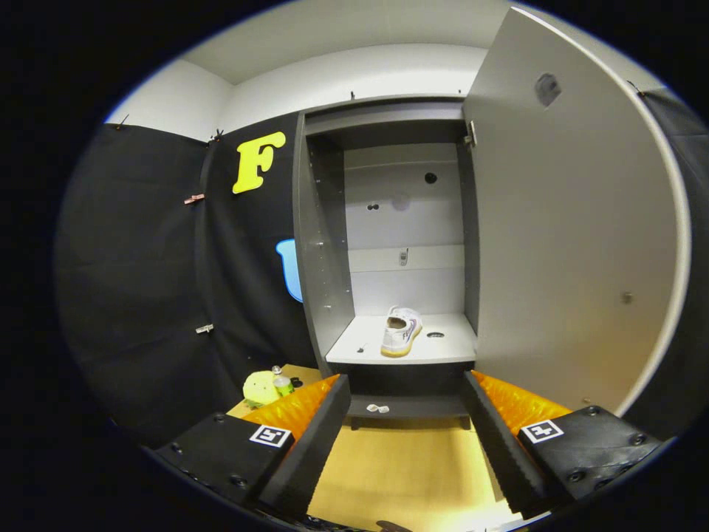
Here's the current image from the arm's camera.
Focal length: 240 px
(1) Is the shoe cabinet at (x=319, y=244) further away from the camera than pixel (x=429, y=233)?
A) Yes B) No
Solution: B
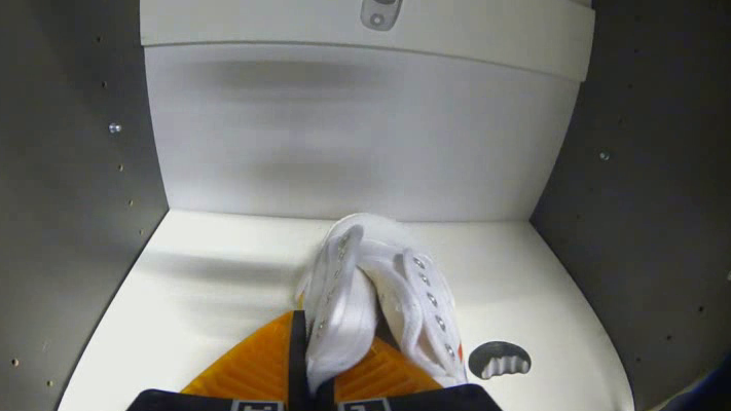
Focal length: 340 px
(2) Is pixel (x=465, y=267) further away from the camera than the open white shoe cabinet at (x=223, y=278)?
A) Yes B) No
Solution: A
